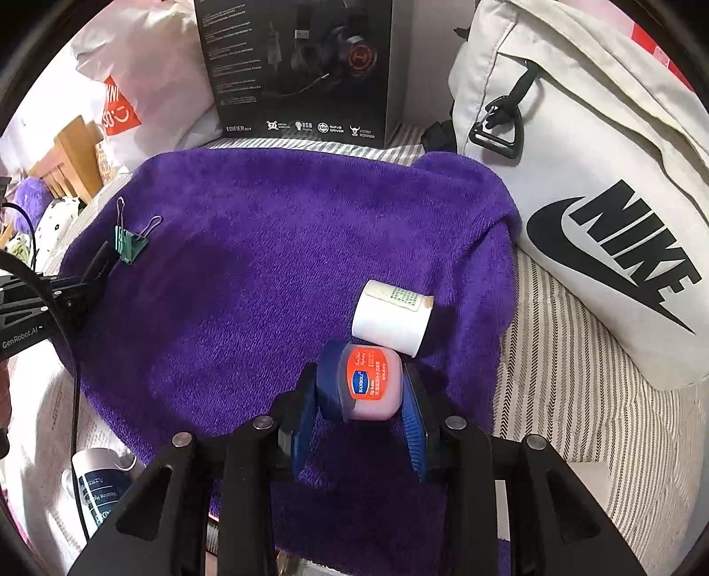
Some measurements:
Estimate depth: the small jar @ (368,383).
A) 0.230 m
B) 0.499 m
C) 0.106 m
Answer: C
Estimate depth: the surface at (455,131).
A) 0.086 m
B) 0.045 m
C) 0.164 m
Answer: C
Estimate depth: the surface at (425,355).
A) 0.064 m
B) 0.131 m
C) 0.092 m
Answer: B
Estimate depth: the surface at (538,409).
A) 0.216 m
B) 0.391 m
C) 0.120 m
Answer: C
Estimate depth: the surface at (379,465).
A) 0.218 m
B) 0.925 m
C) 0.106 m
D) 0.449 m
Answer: C
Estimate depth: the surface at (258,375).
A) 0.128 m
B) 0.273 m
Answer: A
